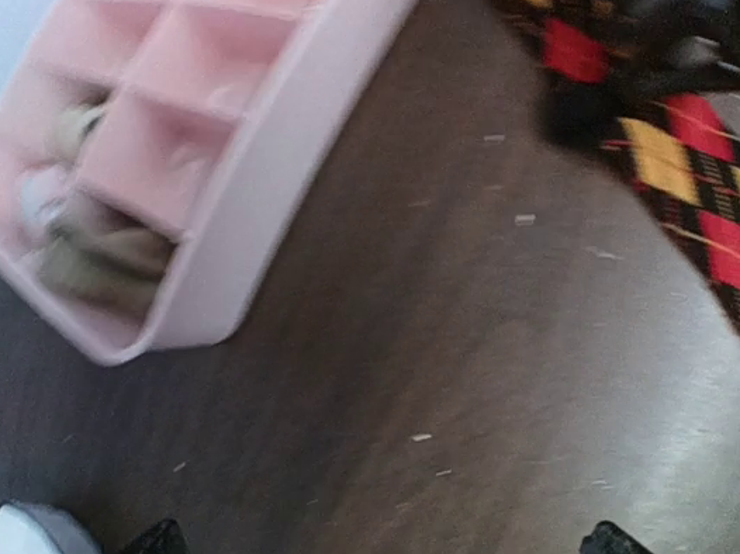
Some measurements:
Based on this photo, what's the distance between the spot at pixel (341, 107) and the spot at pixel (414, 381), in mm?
151 millimetres
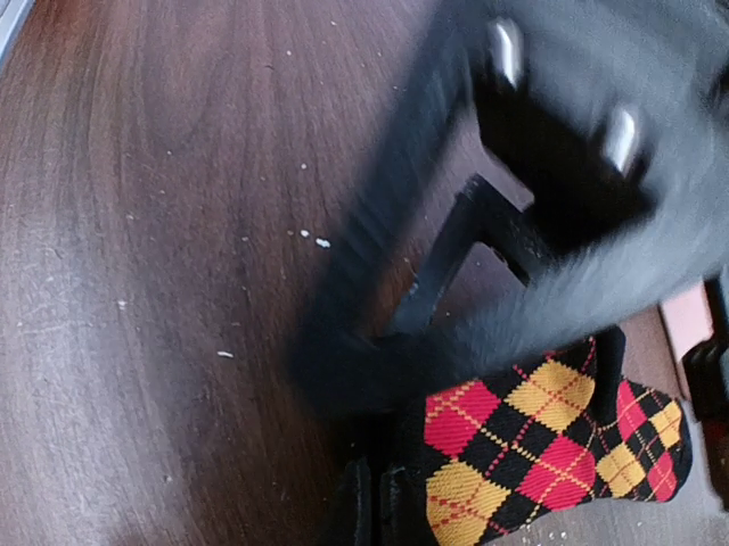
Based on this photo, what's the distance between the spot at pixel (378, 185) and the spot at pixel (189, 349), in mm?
74 millimetres
